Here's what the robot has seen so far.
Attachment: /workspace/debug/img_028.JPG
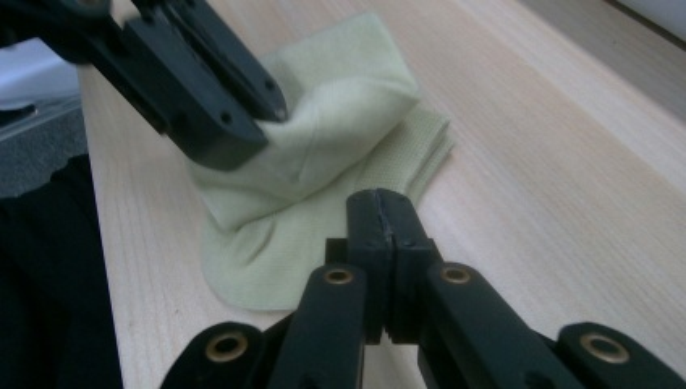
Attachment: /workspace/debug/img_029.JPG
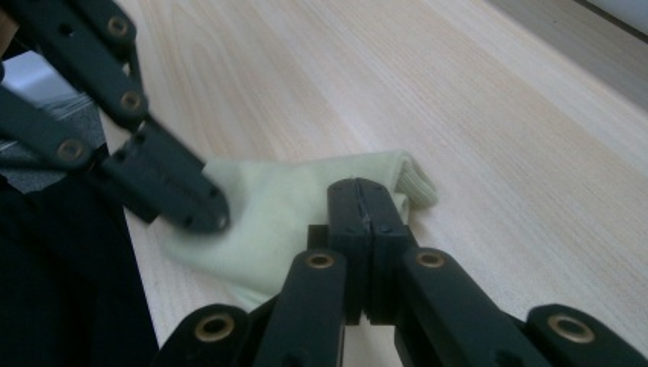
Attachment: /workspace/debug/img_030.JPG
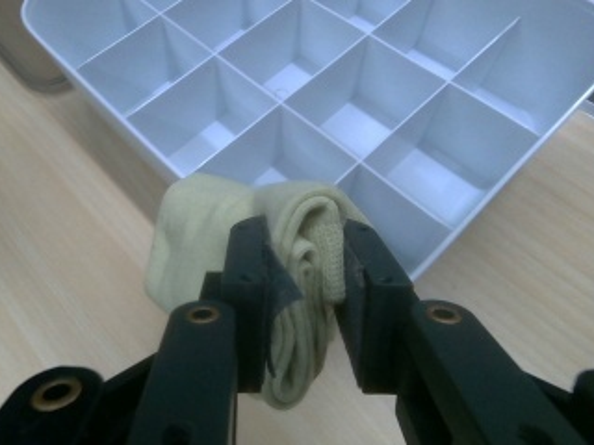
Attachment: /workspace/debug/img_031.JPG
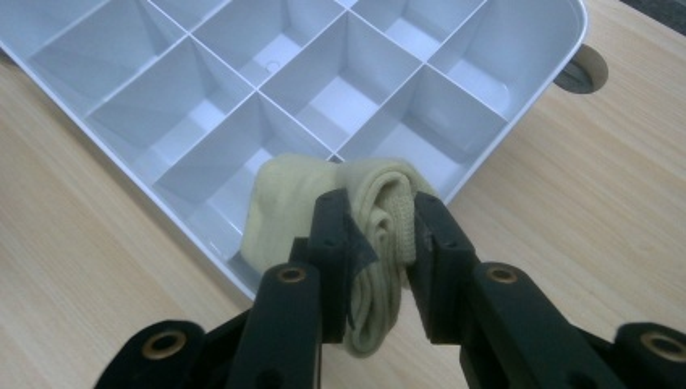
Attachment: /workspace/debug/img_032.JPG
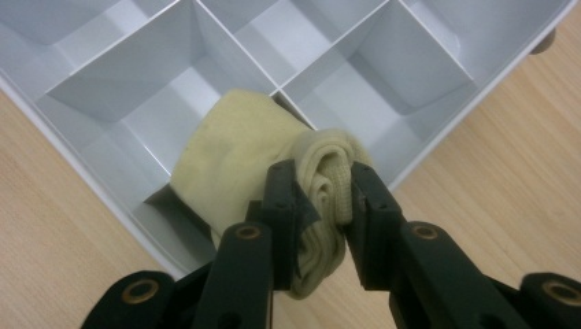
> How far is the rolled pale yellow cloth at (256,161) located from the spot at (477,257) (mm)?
173mm
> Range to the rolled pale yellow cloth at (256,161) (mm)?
114mm
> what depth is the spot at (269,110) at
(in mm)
120mm
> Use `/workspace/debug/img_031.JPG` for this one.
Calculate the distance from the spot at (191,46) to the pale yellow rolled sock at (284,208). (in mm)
158mm
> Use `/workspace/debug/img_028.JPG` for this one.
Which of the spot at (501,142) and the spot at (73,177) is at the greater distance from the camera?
the spot at (73,177)
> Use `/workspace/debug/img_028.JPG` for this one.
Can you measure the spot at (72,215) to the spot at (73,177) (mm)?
36mm
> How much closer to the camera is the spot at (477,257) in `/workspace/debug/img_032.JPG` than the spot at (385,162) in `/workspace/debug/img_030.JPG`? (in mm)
55mm
